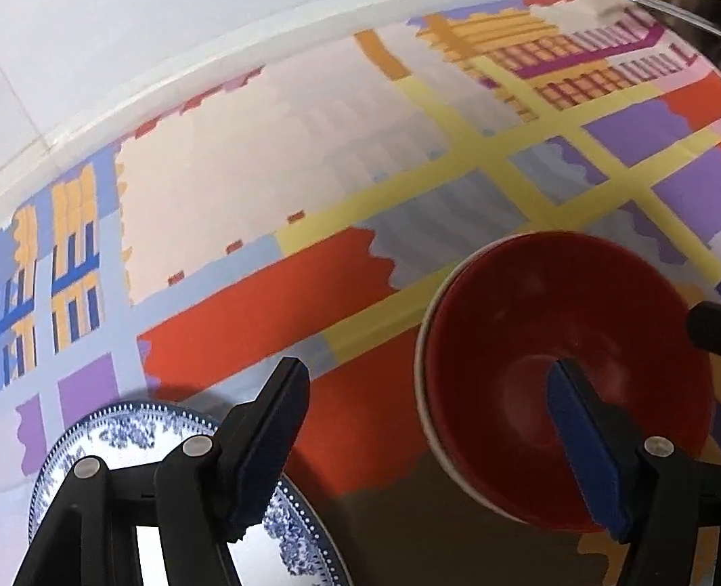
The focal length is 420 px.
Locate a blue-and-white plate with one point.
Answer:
(298, 562)

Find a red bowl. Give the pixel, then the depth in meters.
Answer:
[579,304], 0.168 meters

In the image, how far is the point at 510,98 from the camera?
32.4cm

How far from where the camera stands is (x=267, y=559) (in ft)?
0.547

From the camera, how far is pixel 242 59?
36.1 centimetres

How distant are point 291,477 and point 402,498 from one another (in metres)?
0.059

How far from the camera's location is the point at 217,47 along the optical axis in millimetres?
349

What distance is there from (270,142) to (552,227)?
23.3cm

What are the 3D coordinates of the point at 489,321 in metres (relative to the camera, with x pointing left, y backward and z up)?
(-0.053, -0.165, -0.012)

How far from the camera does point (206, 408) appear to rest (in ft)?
0.752

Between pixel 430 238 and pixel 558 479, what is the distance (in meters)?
0.168

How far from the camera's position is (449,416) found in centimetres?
13.2

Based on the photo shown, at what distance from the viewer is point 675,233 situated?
0.237m

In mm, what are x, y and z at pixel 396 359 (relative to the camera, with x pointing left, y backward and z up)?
(-19, -229, -37)

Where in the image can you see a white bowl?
(420,395)

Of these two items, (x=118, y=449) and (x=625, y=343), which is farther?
(x=118, y=449)

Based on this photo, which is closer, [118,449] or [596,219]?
[118,449]

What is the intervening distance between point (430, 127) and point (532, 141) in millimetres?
84

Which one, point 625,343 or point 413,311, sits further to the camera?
point 413,311

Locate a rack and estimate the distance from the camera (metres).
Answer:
(704, 0), 0.275 metres

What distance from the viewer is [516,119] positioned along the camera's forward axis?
1.015ft
